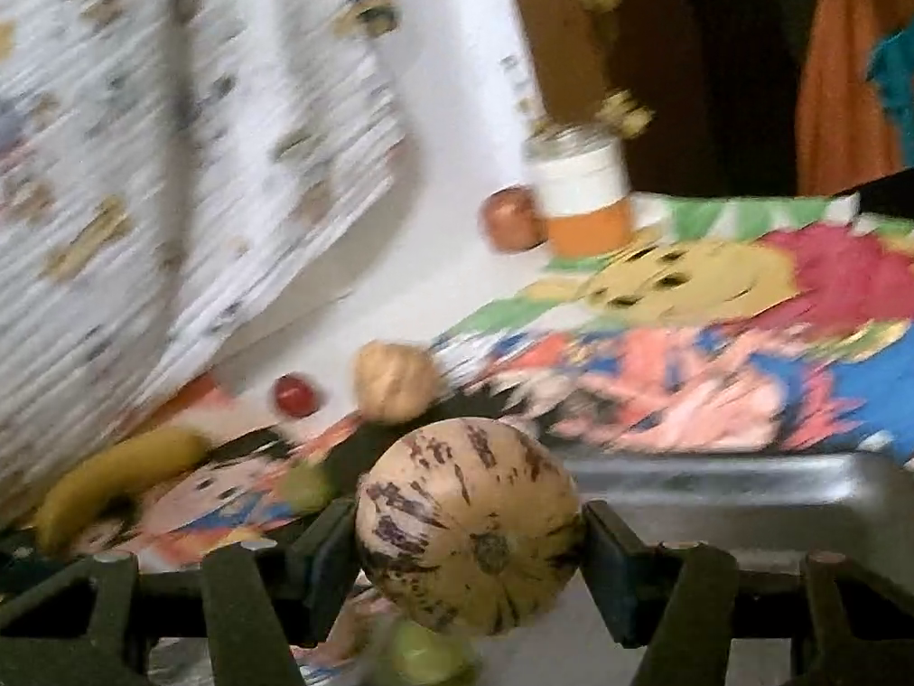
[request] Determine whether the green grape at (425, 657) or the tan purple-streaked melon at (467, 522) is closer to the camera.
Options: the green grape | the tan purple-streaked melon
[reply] the tan purple-streaked melon
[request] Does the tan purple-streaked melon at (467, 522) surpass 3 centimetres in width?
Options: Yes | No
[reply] Yes
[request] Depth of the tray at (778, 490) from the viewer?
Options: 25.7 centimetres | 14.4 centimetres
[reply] 25.7 centimetres
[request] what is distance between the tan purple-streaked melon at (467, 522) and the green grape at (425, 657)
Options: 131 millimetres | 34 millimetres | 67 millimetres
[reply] 131 millimetres
